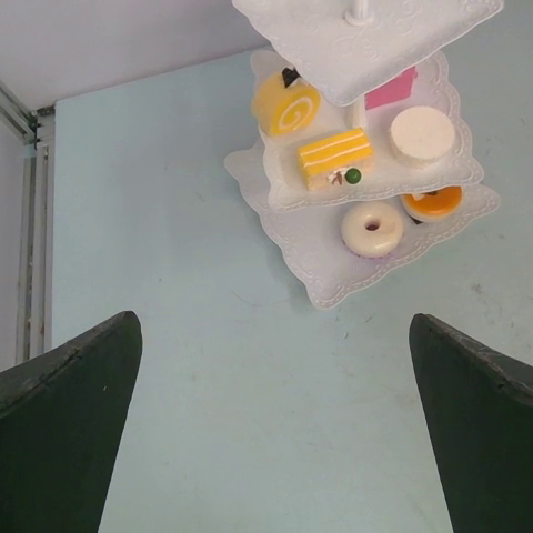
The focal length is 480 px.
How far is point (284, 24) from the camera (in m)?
0.355
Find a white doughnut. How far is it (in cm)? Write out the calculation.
Pixel: (373, 224)
Edge pixels: (341, 229), (403, 229)
Apparent size = 403 − 341 = 62 px
True size ≈ 6.8 cm
Depth = focal length × true size / apparent size = 480 × 6.8 / 62 = 52.6 cm
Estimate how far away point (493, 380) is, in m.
0.094
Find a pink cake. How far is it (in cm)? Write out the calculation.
Pixel: (400, 93)
Edge pixels: (366, 108), (414, 79)
Apparent size = √((414 − 366)² + (108 − 79)²) = 56 px
True size ≈ 5.4 cm
Depth = focal length × true size / apparent size = 480 × 5.4 / 56 = 46.3 cm
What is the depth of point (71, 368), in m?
0.099
